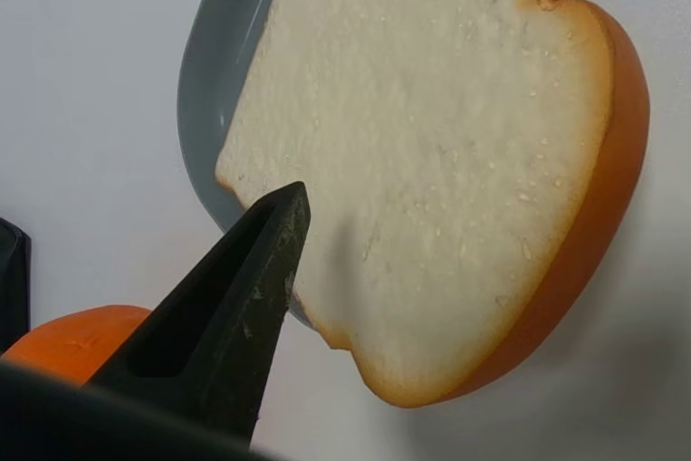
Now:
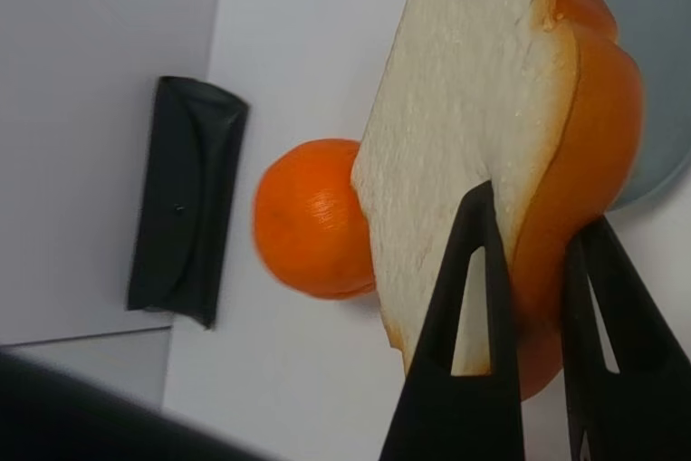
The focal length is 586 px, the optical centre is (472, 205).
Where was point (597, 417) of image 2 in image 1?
on the gripper
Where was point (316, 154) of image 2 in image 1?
[38, 349]
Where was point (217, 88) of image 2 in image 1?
out of view
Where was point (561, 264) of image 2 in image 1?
on the gripper
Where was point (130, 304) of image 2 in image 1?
out of view
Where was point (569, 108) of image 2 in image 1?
moved
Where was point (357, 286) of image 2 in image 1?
out of view
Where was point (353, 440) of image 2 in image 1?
out of view
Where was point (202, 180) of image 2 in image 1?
out of view
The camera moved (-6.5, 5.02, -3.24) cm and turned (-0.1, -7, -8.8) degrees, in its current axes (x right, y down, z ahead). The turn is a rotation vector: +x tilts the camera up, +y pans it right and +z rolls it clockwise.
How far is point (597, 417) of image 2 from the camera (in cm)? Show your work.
Same point in image 1: it moves with the camera, so can't triangulate
Depth by eye ≈ 7.3 cm
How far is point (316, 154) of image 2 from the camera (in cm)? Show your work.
Same point in image 1: (38, 349)
Lens distortion: small
Without the rotation = (38, 349) rotated by (0.1, 7, 8.8) degrees = (125, 279)
Shift in x = 125 - 316 = -191 px
Pixels from centre = 125 - 472 = -347 px
Depth = (focal length * move right - pixels from centre * move ahead) / shift = (586 * (-6.5) - (-347) * (-3.24)) / (-191) = (-3809 - 1124.28) / (-191) = -4933.28 / (-191) = 25.8 cm
